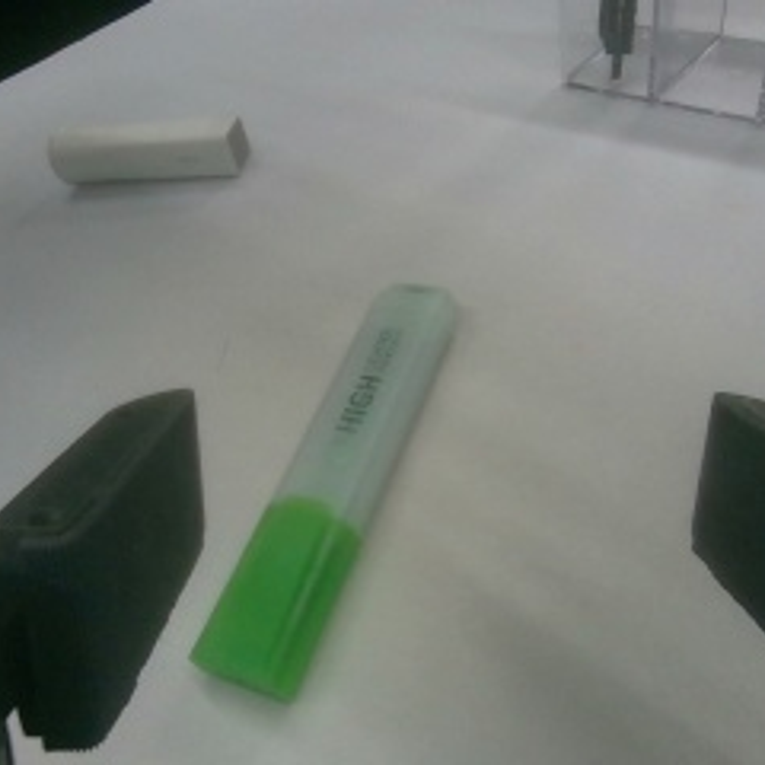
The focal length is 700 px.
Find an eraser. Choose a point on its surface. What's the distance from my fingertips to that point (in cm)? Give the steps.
Where the fingertips would meet: at (439, 423), depth ≈ 11.2 cm
Eraser: at (145, 151), depth ≈ 30.0 cm
Forward = object depth - fingertip depth = 30.0 - 11.2 = 18.8 cm
Right of the fingertips ≈ -11.3 cm
Down from the fingertips ≈ -10.7 cm
Total distance = √(forward² + right² + down²) = √(18.8² + (-11.3)² + (-10.7)²) = 24.4 cm
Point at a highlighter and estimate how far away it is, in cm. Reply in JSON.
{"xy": [349, 492], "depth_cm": 16.6}
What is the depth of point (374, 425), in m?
0.176
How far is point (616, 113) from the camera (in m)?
0.272
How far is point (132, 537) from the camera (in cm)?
7.5
